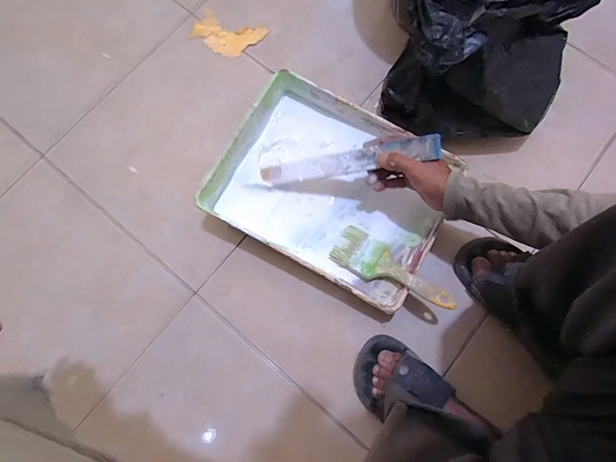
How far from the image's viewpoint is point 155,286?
2.092ft

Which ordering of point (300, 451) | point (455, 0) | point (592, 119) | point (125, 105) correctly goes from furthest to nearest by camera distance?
point (125, 105)
point (592, 119)
point (300, 451)
point (455, 0)

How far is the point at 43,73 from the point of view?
769 mm

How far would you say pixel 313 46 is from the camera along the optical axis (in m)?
0.739

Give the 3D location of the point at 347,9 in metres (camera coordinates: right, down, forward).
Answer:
(0.084, -0.454, 0.731)

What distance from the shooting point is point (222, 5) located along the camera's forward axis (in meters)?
0.754

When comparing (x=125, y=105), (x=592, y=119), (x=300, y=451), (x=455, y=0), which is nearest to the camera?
(x=455, y=0)

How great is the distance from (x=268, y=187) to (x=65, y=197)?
38.1 centimetres

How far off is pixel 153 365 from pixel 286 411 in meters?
0.230

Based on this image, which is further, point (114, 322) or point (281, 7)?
point (281, 7)

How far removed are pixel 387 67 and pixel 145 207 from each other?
0.516 metres

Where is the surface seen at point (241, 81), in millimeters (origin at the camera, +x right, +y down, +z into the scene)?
(-128, -293, 715)

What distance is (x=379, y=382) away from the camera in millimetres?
536

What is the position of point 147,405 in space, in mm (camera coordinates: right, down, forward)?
(-250, 276, 589)

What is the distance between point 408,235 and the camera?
0.572m

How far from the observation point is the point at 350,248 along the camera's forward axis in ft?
1.855

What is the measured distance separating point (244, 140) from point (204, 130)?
0.495 feet

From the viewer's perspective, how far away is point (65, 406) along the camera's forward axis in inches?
22.28

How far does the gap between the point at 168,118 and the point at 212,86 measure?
0.346 ft

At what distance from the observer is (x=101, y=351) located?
0.616 m

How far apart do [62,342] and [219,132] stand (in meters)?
0.446

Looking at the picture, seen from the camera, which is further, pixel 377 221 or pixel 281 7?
pixel 281 7

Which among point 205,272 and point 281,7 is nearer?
point 205,272
